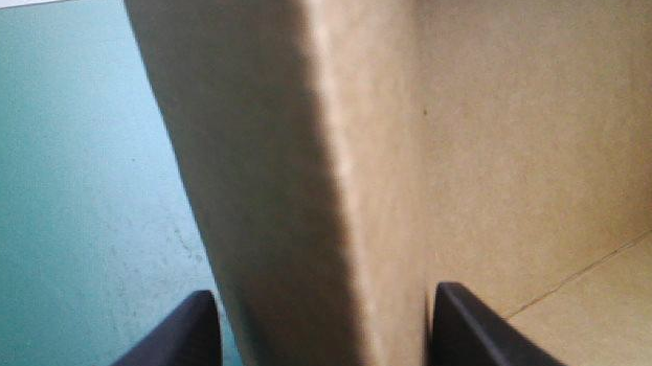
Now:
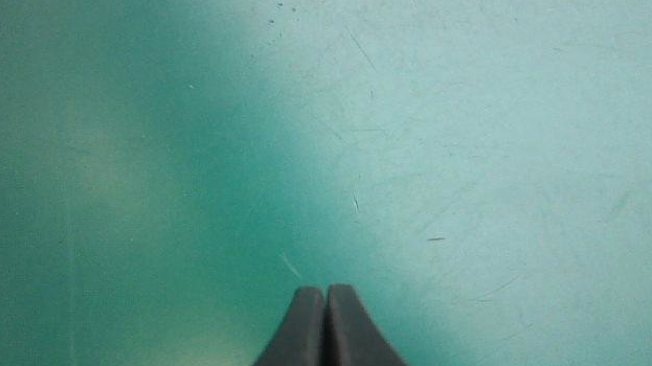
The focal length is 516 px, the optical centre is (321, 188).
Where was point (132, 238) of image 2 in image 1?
out of view
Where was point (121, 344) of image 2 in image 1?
out of view
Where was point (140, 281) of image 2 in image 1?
out of view
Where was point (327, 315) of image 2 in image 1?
on the gripper
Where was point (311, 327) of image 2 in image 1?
on the gripper
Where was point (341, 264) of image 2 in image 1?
out of view
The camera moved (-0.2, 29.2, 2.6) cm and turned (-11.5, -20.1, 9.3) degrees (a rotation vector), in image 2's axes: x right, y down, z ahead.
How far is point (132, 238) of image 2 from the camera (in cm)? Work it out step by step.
Same point in image 1: out of view, so can't triangulate
Estimated depth ≈ 32.6 cm
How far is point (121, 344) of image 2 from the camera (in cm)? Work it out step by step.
Same point in image 1: out of view, so can't triangulate
Estimated depth ≈ 31.0 cm
